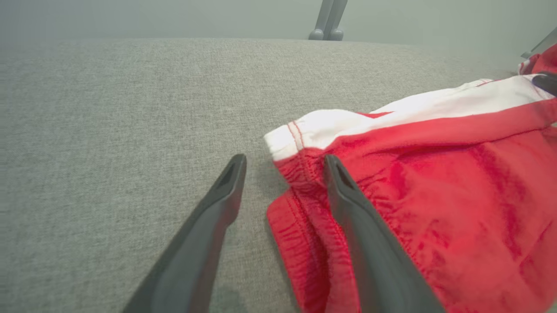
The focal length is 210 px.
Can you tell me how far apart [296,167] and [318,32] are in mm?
563

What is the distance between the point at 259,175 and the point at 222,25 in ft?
1.584

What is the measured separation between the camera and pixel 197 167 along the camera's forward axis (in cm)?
13.5

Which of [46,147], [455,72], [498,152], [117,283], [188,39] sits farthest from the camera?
[455,72]

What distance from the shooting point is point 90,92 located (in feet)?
0.523

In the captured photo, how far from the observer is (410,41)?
2.189 ft

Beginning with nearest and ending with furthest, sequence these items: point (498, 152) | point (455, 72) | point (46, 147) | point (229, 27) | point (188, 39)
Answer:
point (46, 147), point (498, 152), point (188, 39), point (455, 72), point (229, 27)

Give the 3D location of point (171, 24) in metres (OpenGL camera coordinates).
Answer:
(-0.240, 0.277, -0.460)

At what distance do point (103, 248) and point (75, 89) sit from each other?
134 millimetres

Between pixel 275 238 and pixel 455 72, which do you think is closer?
pixel 275 238

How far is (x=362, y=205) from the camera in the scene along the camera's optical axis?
77 millimetres

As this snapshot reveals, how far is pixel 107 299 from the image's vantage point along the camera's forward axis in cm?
9.2

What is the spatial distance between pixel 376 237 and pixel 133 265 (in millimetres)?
113

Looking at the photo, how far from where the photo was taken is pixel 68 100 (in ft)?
0.498

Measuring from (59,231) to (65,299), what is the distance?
0.112 feet

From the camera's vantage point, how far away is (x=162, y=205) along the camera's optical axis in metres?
0.119

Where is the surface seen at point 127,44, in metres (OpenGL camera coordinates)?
(-0.153, 0.106, -0.207)

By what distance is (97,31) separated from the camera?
1.411ft

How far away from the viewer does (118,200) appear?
0.383 feet

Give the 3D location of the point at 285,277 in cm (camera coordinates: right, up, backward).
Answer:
(0.3, -6.7, -10.9)

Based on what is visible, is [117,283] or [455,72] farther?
[455,72]

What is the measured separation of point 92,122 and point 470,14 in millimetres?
979

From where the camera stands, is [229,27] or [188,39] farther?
[229,27]
